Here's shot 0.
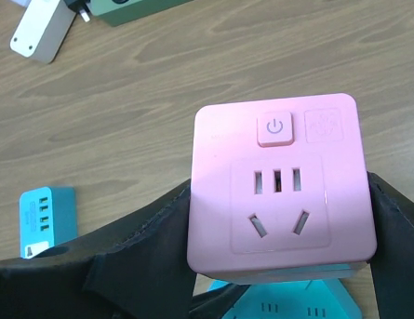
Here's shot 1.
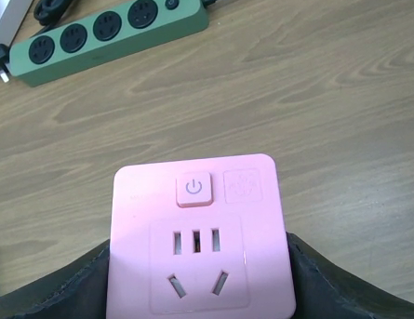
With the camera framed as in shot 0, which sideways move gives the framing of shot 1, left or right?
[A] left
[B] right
B
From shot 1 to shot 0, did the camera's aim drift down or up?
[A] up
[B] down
B
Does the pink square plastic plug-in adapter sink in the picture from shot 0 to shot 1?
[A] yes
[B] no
A
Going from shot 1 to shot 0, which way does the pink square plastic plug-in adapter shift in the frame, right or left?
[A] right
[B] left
A
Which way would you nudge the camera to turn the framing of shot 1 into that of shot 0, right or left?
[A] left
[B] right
A
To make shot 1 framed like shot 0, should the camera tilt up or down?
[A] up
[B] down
B
